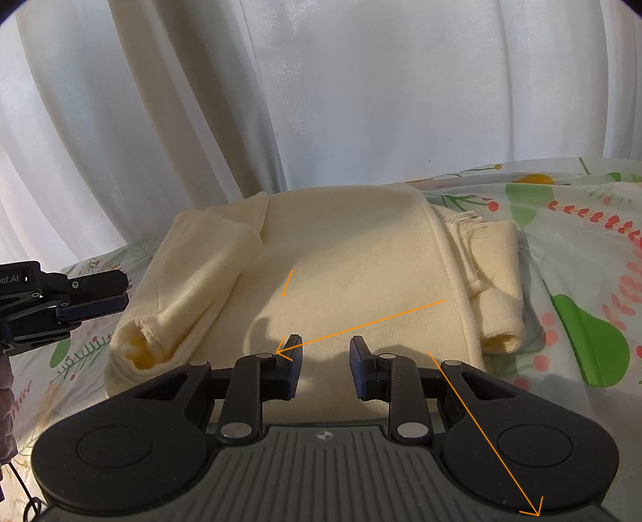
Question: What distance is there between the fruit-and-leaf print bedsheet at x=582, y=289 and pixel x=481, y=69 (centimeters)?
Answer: Around 28.8 cm

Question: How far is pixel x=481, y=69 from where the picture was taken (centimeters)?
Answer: Around 27.5 cm

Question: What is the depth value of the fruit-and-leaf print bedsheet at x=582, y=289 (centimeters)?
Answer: Around 17.1 cm

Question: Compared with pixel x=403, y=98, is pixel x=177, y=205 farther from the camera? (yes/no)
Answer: Yes

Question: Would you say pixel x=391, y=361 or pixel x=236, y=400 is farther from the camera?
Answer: Pixel x=391, y=361

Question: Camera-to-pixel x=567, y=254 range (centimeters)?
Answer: Around 19.6 cm

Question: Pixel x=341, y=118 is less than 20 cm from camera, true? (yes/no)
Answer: No

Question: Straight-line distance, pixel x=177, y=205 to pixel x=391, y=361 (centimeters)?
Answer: Around 45.3 cm

